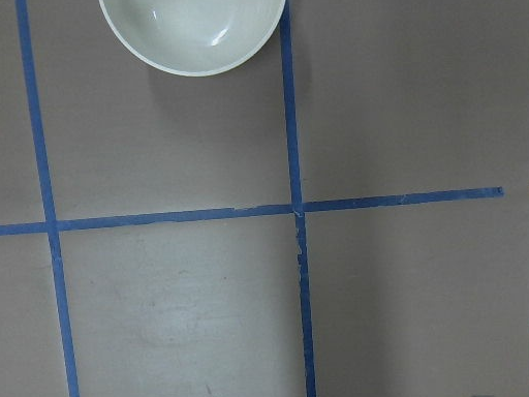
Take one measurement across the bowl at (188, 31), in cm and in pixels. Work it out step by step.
True span: about 12.7 cm
Edge pixels: (114, 32), (273, 32)
Span in pixels = 273 - 114 = 159 px
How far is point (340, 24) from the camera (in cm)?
45.4
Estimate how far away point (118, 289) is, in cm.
47.8
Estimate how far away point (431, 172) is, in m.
0.48
